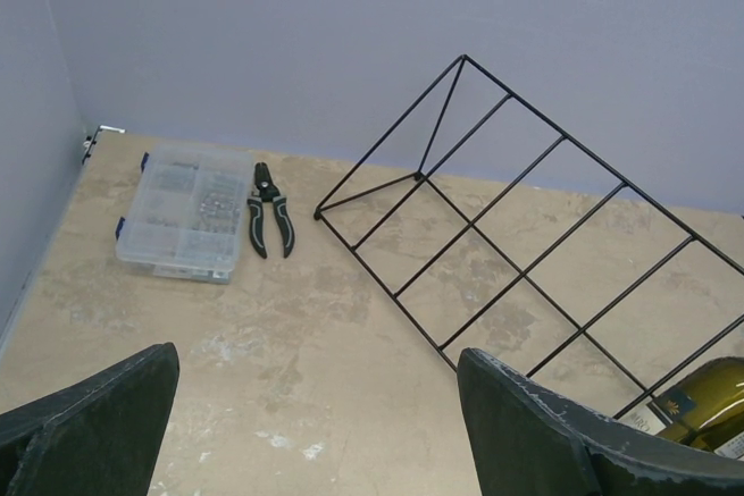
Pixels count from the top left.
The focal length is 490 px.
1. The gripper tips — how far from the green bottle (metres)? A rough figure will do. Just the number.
0.45
